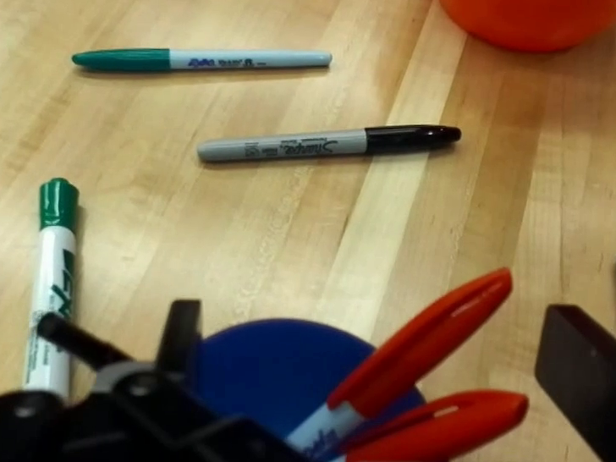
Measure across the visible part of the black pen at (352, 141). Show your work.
Physical size: about 13.5 cm
Endpoints: (198, 153), (461, 134)
Apparent size = sqrt((461 - 198)^2 + (153 - 134)^2) = 264 px
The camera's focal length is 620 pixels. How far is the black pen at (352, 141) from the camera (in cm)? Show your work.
Distance = focal length * physical size / apparent size = 620 * 13.5 / 264 = 31.7 cm
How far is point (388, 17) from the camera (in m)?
0.376
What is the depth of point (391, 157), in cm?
32.5
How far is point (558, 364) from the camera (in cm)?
15.0
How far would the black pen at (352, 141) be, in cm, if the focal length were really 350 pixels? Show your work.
Distance = focal length * physical size / apparent size = 350 * 13.5 / 264 = 17.9 cm
